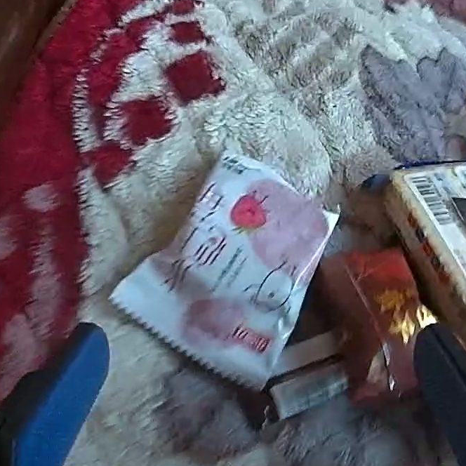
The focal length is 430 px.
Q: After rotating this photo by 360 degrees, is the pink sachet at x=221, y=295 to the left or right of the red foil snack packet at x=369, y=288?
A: left
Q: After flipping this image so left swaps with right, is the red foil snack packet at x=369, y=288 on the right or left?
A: left
